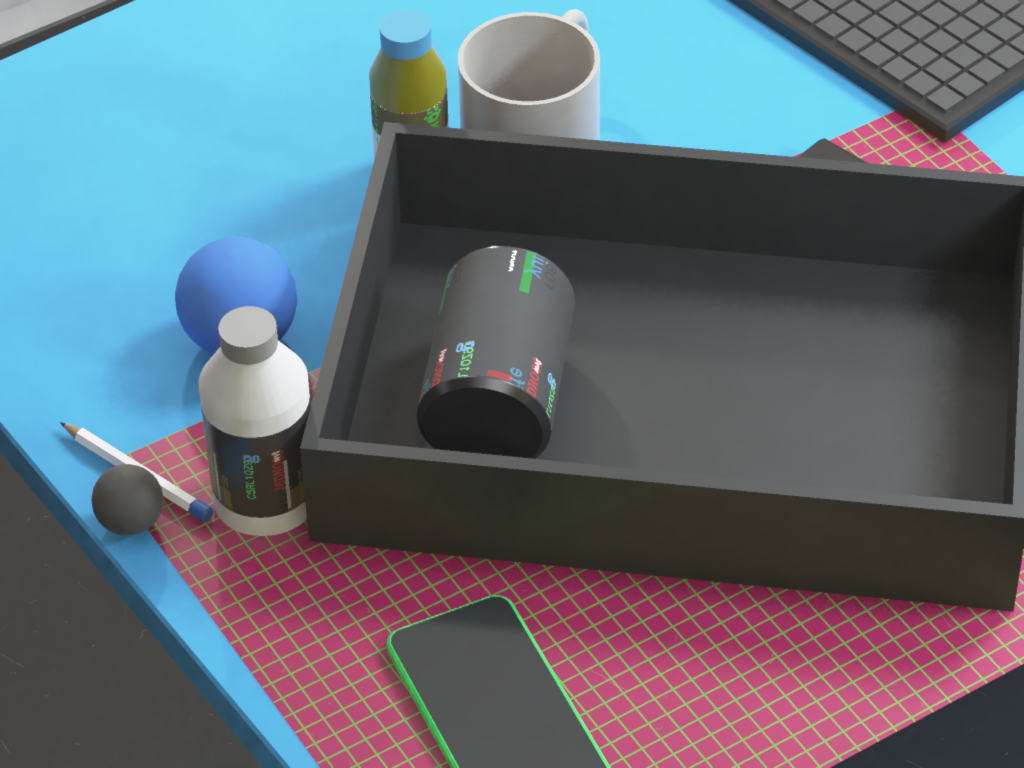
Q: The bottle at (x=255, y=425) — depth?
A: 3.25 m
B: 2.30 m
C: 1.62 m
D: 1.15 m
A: C: 1.62 m
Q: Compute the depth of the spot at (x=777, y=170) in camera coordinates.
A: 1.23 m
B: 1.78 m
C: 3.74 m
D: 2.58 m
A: B: 1.78 m
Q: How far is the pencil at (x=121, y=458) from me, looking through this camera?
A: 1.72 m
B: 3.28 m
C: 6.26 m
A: A: 1.72 m
